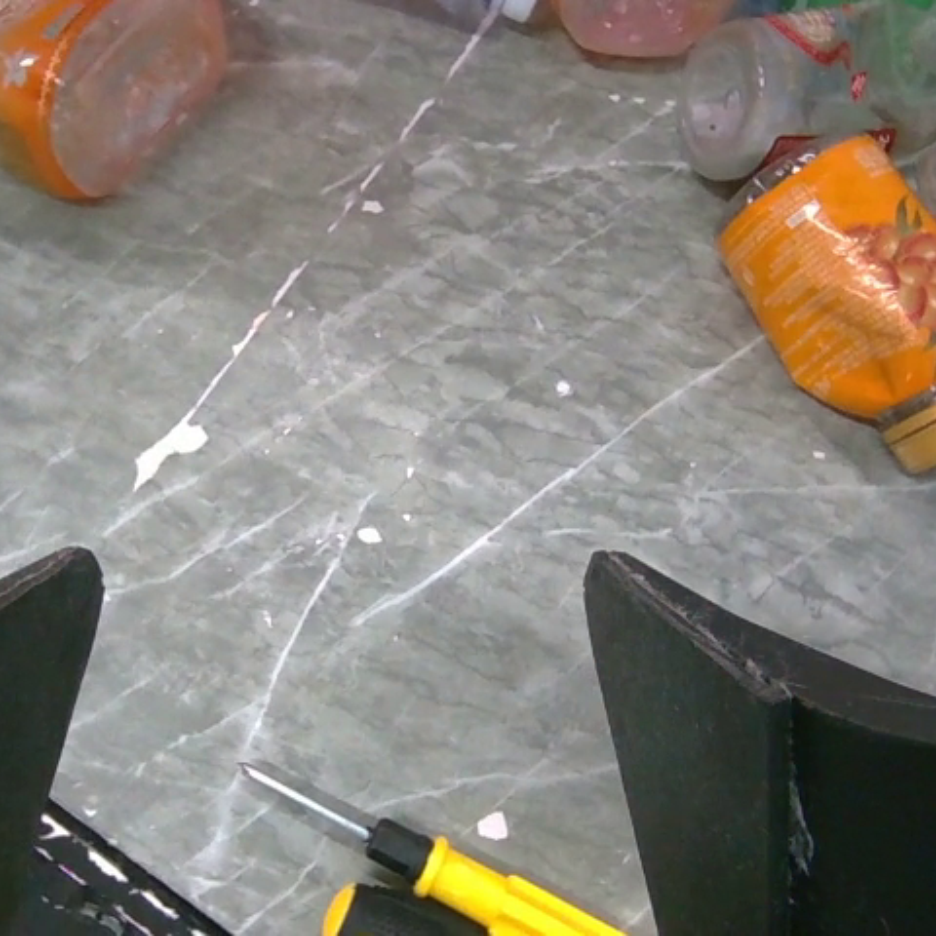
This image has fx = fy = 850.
**What is the distance that the fingertips are from the orange label seen at (843, 264) (centimeters)? Digits only.**
22.7

**For the bottle seen at (57, 82), what's the left/right correction for the gripper (centimeters)?**
left: 10.8

**How far from the tips of my gripper is the yellow-handled screwdriver seen at (494, 897) (centimeters)? Digits only.**
15.9

**How far away along the pointing direction is the bottle seen at (57, 82) from the gripper fingertips (centimeters)? Digits only.**
21.5

